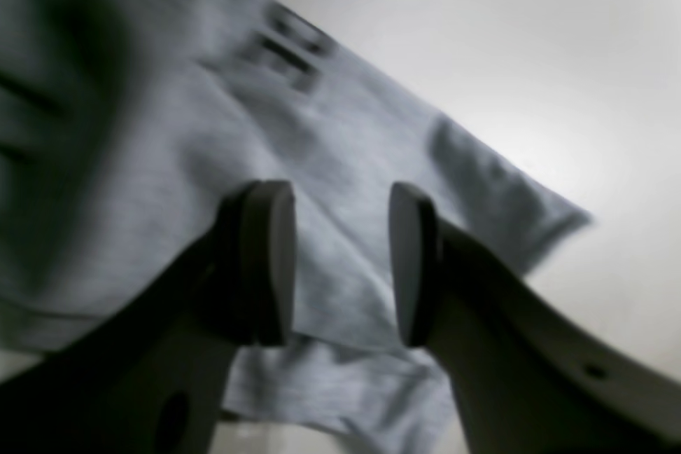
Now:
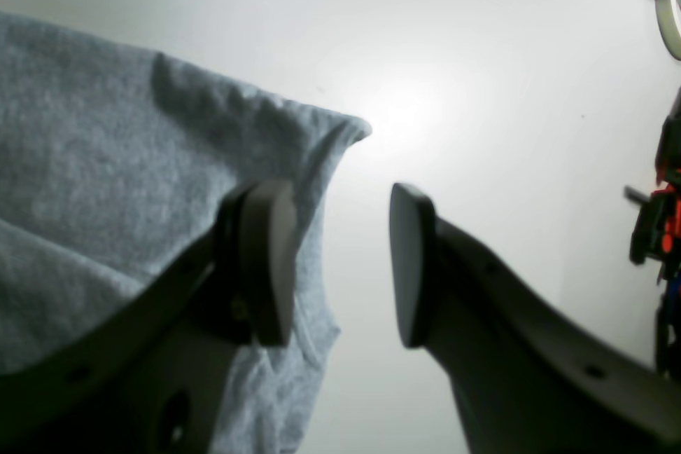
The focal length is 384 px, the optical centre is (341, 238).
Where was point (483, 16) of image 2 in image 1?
[659, 143]
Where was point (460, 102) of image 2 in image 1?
[617, 213]
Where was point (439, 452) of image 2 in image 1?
out of view
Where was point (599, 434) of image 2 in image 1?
on the gripper
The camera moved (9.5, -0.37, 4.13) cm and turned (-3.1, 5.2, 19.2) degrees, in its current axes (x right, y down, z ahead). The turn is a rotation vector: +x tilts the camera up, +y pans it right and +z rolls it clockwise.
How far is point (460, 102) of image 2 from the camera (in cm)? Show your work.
Same point in image 1: (617, 213)
Lens distortion: small
Corrected for the turn = (617, 213) rotated by (3.1, -5.2, -19.2) degrees = (545, 114)
Disparity in x = 545 - 460 = 85 px
Pixels from centre = 545 - 341 = 204 px
Depth = (focal length · move right - pixels from centre · move ahead) / disparity = (384 · 9.5 - 204 · 4.13) / 85 = (3648 - 842.52) / 85 = 2805.48 / 85 = 33.0 cm
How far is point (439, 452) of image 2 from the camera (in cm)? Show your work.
Same point in image 1: out of view, so can't triangulate
Depth ≈ 32.4 cm
